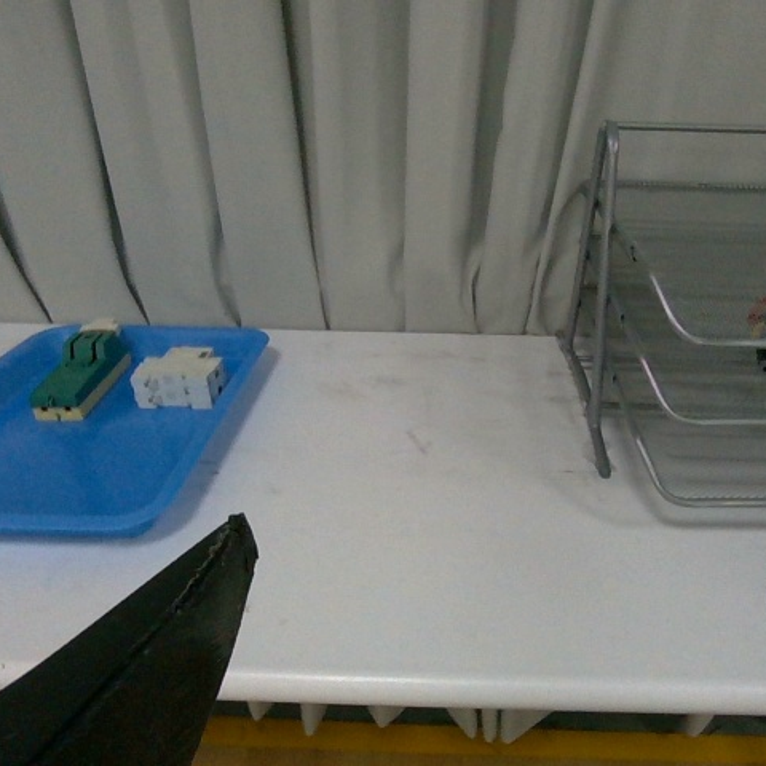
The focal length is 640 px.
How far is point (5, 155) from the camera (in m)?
0.637
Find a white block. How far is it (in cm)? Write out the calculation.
Location: (179, 379)
Opposite edges: (131, 378), (225, 378)
Apparent size = 225 − 131 = 94 px
Physical size ≈ 8.4 cm
Depth = focal length × physical size / apparent size = 640 × 8.4 / 94 = 57.2 cm
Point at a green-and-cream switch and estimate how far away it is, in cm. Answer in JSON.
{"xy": [80, 369], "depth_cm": 61.3}
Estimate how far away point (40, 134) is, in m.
0.628
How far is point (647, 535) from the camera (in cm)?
47.9
